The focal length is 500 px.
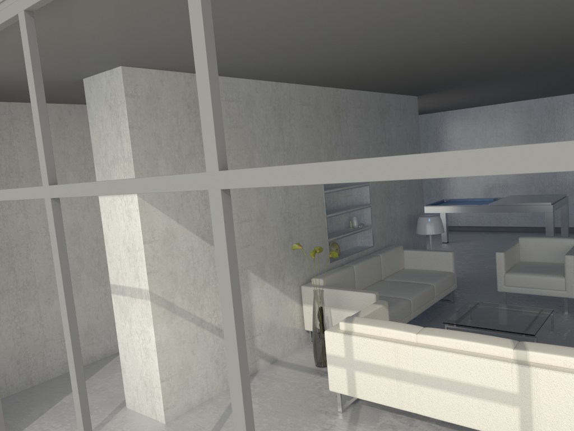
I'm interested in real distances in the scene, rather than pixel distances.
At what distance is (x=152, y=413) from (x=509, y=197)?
670cm

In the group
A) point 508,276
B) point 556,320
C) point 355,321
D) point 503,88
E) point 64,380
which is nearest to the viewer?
point 355,321

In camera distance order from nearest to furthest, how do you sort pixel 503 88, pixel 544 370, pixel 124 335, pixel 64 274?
pixel 64 274
pixel 544 370
pixel 124 335
pixel 503 88

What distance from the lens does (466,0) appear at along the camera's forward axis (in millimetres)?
2511

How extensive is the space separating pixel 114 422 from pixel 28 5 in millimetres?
2936

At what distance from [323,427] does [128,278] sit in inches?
67.3

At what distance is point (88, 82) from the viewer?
3550 mm

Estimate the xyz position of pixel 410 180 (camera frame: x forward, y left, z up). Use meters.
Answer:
(6.66, -1.65, 0.46)

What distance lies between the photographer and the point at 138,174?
3386 millimetres

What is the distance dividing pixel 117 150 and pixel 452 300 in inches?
163

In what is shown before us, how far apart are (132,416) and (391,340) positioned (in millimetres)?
2028

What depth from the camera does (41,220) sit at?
449cm

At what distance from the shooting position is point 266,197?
14.5 ft

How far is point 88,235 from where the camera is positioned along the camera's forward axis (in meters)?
4.84

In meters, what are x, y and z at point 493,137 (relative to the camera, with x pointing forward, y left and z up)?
(9.73, -4.03, 1.52)

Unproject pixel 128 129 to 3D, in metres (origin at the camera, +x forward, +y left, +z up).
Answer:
(3.33, 1.06, 0.58)

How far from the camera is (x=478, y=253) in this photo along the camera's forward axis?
26.6 ft

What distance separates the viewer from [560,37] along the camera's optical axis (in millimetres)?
3688

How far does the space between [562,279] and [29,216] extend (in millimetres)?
5138

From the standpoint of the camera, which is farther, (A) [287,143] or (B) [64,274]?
(A) [287,143]

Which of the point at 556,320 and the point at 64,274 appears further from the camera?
the point at 556,320

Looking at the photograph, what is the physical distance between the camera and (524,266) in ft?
18.0

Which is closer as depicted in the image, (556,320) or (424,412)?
(424,412)
